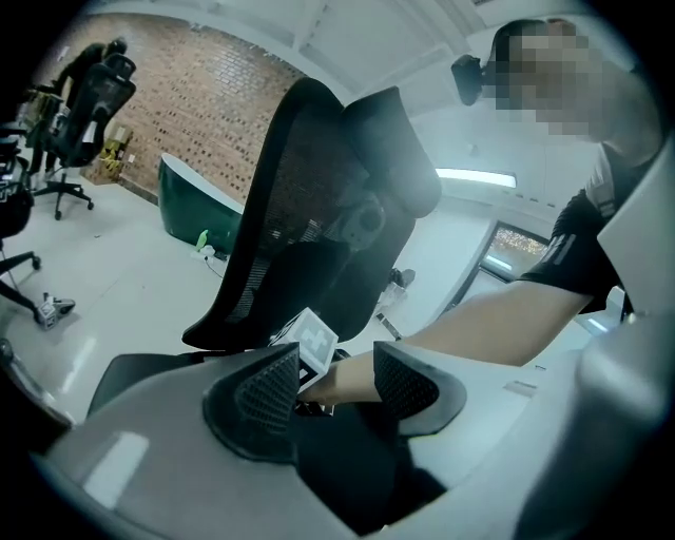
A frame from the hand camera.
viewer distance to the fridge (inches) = not in the image
